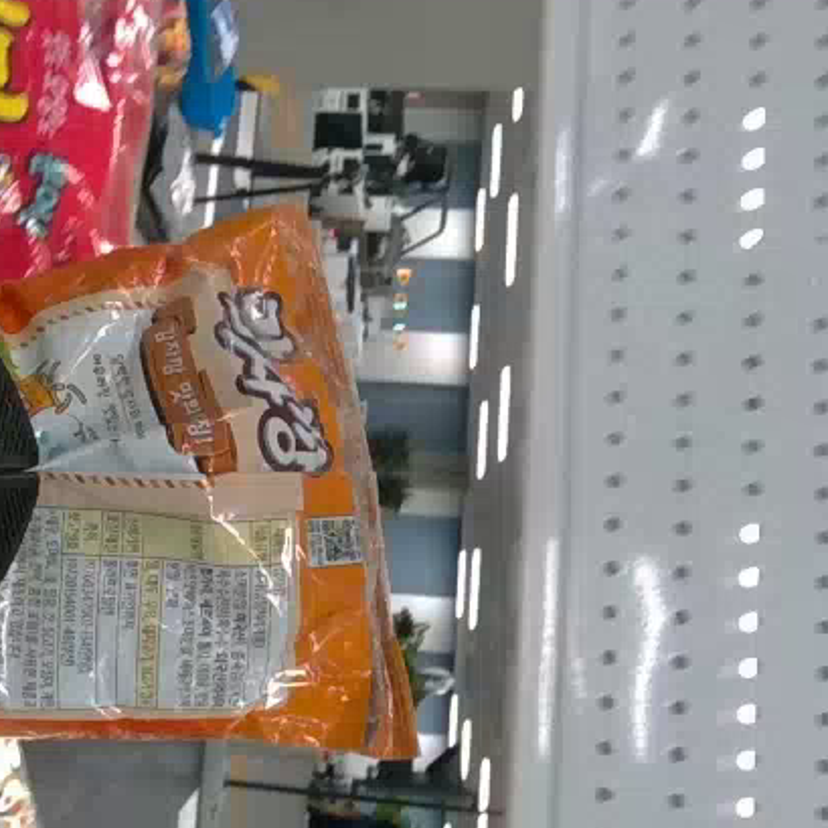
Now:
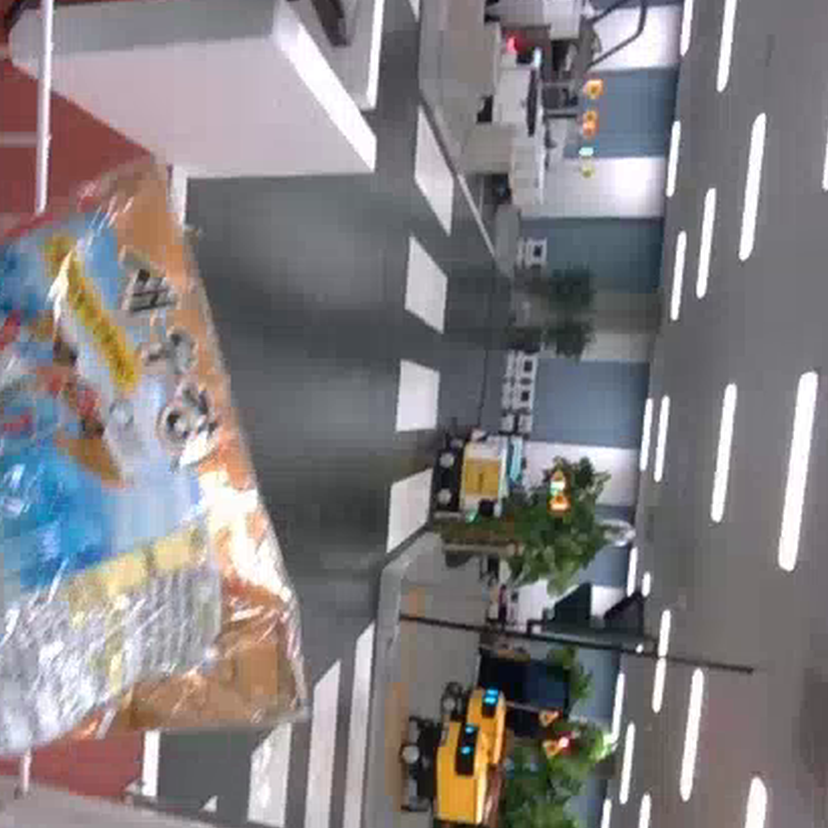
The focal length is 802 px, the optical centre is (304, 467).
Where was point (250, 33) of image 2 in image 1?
hidden
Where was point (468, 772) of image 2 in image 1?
out of view
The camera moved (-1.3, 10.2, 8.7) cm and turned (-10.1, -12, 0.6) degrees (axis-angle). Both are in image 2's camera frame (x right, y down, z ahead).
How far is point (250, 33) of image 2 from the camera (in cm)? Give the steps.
Same point in image 1: hidden, so can't triangulate
Estimated depth: about 156.4 cm
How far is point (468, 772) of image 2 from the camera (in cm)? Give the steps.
Same point in image 1: out of view, so can't triangulate
Estimated depth: about 621.0 cm
